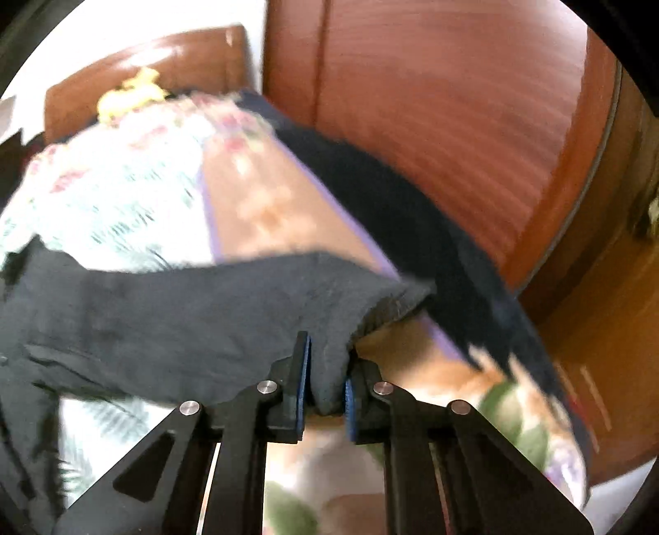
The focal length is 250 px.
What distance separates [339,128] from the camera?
21.39 inches

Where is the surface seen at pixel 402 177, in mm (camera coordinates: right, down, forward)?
(115, -136, 333)

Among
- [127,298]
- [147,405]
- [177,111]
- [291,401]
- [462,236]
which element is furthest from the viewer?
[177,111]

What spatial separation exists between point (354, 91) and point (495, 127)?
342 millimetres

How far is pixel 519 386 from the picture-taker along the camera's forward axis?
162 mm

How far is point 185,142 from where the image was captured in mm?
512

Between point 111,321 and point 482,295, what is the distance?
391 millimetres

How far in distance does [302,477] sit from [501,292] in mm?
256

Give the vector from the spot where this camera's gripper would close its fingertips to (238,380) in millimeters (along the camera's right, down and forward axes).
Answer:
(-63, 43, 39)

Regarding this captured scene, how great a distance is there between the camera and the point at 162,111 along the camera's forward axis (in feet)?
2.83

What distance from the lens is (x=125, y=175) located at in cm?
45.3

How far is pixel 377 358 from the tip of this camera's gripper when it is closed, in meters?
0.07

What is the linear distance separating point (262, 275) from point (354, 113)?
442mm

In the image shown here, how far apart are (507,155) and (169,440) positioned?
1.154 ft

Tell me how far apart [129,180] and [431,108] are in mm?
622

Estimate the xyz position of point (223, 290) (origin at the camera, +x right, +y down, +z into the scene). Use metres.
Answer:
(-0.090, 0.016, 0.217)

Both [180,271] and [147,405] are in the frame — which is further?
[180,271]

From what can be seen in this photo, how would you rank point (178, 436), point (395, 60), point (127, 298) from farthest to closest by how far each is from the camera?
point (395, 60) > point (127, 298) > point (178, 436)

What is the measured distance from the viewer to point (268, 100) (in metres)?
1.07

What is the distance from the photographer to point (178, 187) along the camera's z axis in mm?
377

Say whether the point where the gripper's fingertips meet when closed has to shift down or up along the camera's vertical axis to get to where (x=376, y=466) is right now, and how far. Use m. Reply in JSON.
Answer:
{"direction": "down", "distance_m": 0.092}

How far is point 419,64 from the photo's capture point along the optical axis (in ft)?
0.86

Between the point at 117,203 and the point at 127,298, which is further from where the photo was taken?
the point at 117,203

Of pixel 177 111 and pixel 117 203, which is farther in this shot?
pixel 177 111

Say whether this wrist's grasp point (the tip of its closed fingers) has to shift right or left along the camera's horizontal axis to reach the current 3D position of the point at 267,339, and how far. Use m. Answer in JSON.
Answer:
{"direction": "left", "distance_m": 0.042}

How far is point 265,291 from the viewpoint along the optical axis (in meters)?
0.21

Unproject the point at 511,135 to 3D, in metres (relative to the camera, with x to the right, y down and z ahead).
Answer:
(0.212, -0.154, 0.192)
